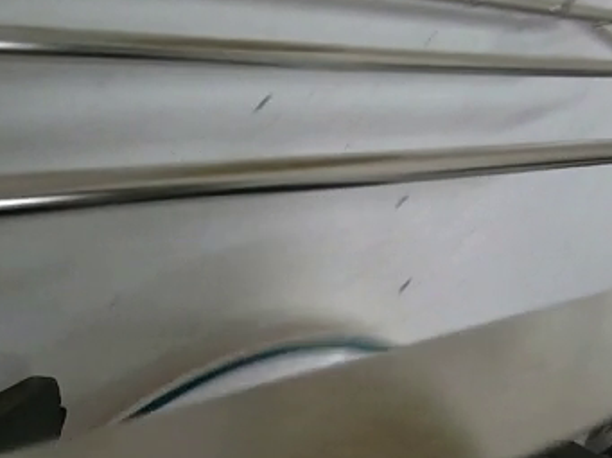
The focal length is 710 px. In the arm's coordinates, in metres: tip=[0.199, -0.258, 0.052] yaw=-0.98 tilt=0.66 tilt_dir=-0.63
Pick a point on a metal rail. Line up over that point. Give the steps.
Metal rail: at (42, 42)
Spot straight below the gripper: (158, 303)
Gap right in the image ≈ -0.016 m
Gap up in the image ≈ 0.067 m
Image right, in the arm's axes = (cos(yaw), sin(yaw)) = (cos(-0.98), sin(-0.98)) = (0.557, -0.830)
Image up, in the arm's axes = (-sin(yaw), cos(yaw)) = (0.830, 0.557)
Move = gap right · image right + gap up · image up = -0.016 · (0.557, -0.830) + 0.067 · (0.830, 0.557) = (0.047, 0.051) m
Target = tip + move = (0.199, -0.258) + (0.047, 0.051) = (0.246, -0.207) m
Distance to move = √(0.047² + 0.051²) = 0.069 m
Lined up before moving (within 0.02 m)? 0.069 ≥ 0.02, so no
